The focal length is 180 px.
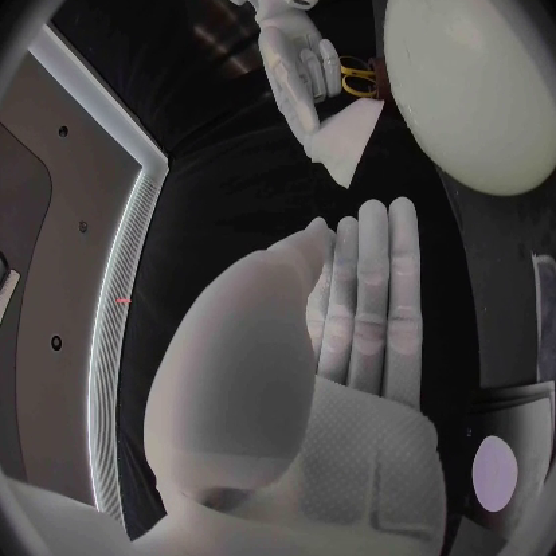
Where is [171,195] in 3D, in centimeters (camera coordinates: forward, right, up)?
(114.1, -76.5, 48.1)

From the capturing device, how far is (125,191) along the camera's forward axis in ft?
3.177

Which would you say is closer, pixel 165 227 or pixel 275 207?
pixel 275 207

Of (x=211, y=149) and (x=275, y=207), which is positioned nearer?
(x=275, y=207)

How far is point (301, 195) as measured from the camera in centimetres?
71.9

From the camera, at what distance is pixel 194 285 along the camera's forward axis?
0.832 m

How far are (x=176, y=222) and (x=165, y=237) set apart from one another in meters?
0.109

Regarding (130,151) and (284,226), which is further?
(130,151)

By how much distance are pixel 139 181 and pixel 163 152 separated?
0.313m

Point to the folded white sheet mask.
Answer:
(344, 143)

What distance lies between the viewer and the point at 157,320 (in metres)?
0.882

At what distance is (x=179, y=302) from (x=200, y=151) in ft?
2.895

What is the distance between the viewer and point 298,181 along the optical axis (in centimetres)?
74.1

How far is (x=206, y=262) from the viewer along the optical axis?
0.836 metres

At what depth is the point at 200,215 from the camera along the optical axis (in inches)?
36.99

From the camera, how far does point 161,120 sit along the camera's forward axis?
0.992m

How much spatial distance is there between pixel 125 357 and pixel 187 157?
4.067 feet

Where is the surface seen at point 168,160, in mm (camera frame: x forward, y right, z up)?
(1272, -921, 802)
